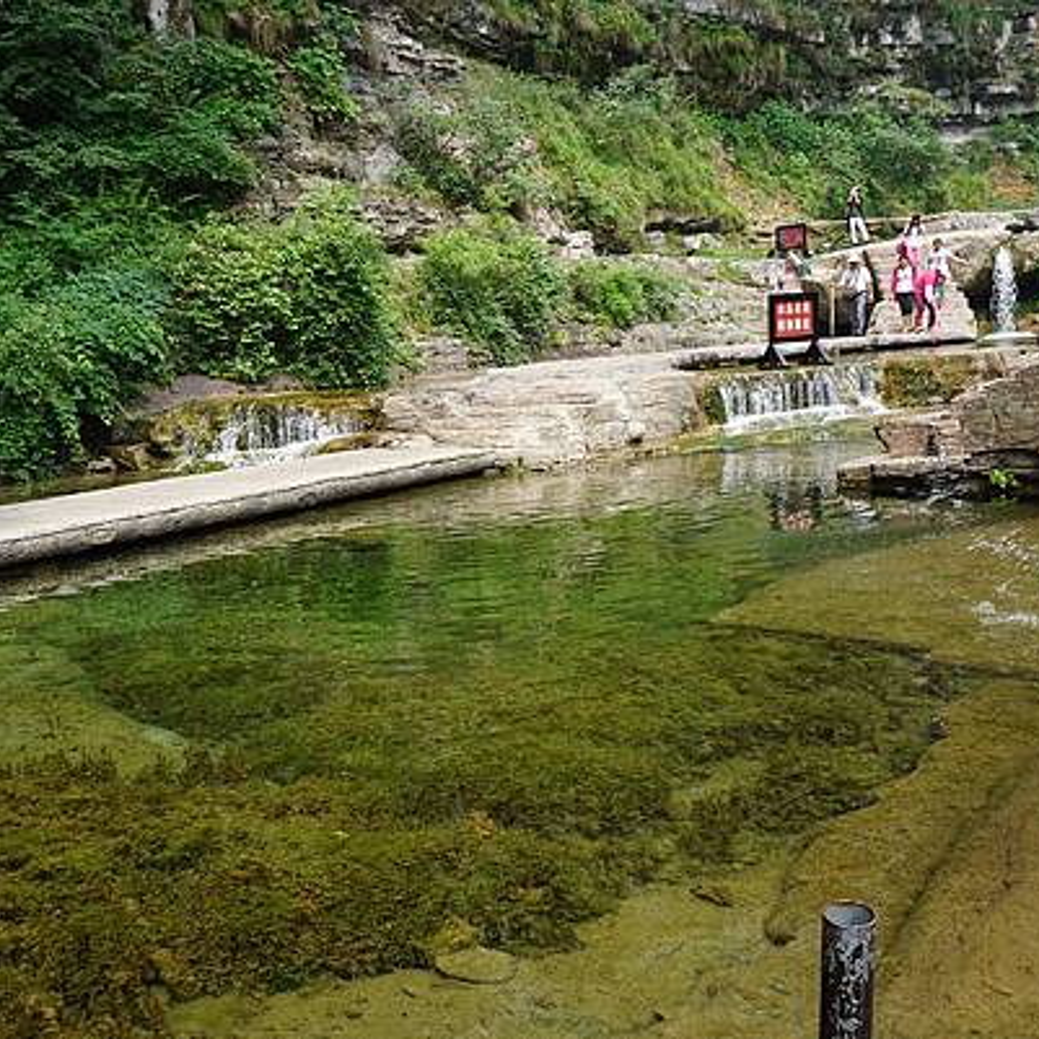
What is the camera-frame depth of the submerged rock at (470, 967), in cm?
261.7
